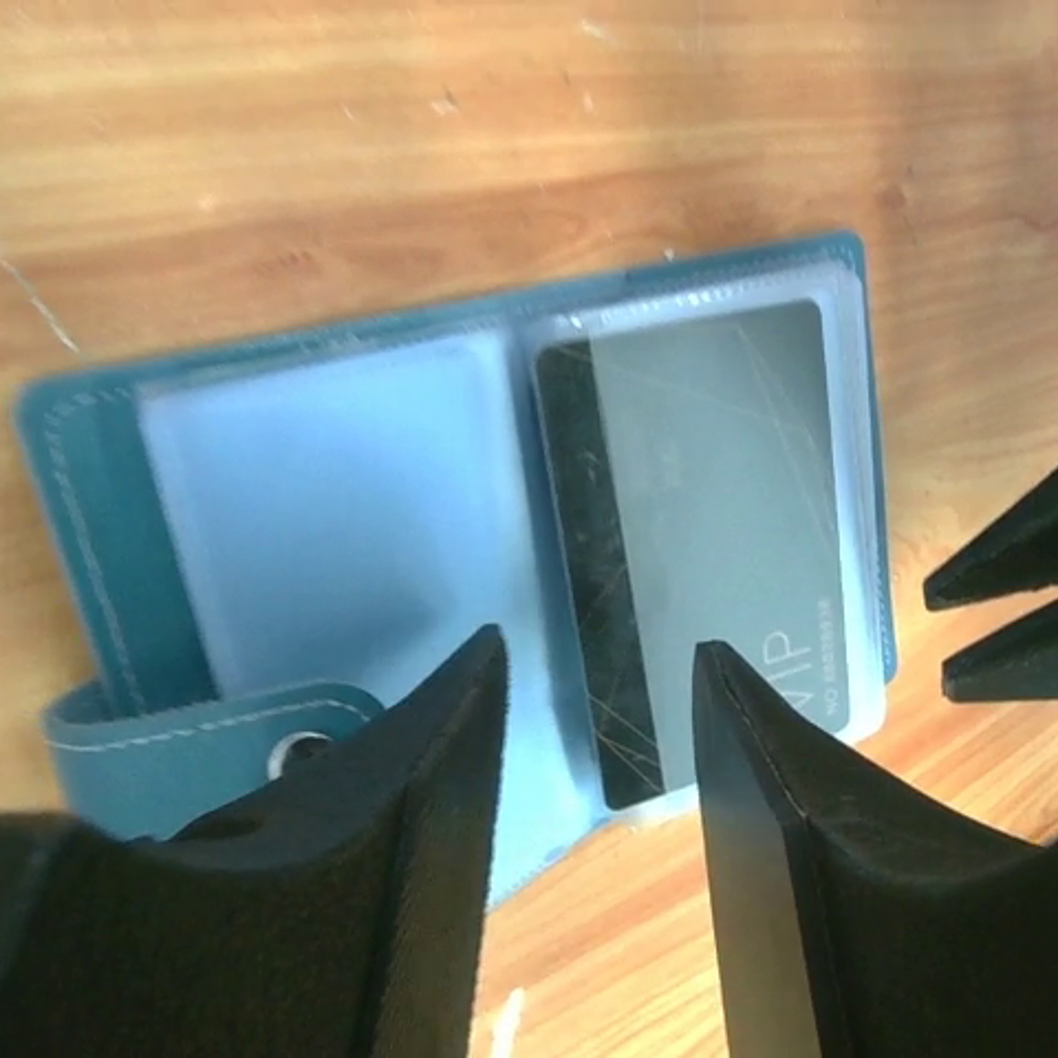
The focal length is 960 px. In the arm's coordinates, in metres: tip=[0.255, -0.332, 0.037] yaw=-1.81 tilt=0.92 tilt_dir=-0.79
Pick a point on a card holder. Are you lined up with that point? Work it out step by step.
Card holder: at (314, 497)
Where the gripper would land if it went straight down: (523, 626)
Gap right in the image ~ -0.038 m
Gap up in the image ~ 0.025 m
Image right, in the arm's axes = (cos(yaw), sin(yaw)) = (cos(-1.81), sin(-1.81)) = (-0.237, -0.972)
Image up, in the arm's axes = (-sin(yaw), cos(yaw)) = (0.972, -0.237)
Move = gap right * image right + gap up * image up = -0.038 * (-0.237, -0.972) + 0.025 * (0.972, -0.237) = (0.033, 0.031) m
Goal = tip + move = (0.255, -0.332) + (0.033, 0.031) = (0.288, -0.301) m
Distance to move = sqrt(0.033**2 + 0.031**2) = 0.045 m
Lined up (within 0.02 m)? 0.045 >= 0.02, so no
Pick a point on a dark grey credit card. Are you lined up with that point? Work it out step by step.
Dark grey credit card: at (684, 406)
Where the gripper would land if it went straight down: (523, 626)
Gap right in the image ~ 0.025 m
Gap up in the image ~ 0.040 m
Image right, in the arm's axes = (cos(yaw), sin(yaw)) = (cos(-1.81), sin(-1.81)) = (-0.237, -0.972)
Image up, in the arm's axes = (-sin(yaw), cos(yaw)) = (0.972, -0.237)
Move = gap right * image right + gap up * image up = 0.025 * (-0.237, -0.972) + 0.040 * (0.972, -0.237) = (0.033, -0.034) m
Goal = tip + move = (0.255, -0.332) + (0.033, -0.034) = (0.288, -0.366) m
Distance to move = sqrt(0.033**2 + (-0.034)**2) = 0.047 m
Lined up (within 0.02 m)? 0.047 >= 0.02, so no
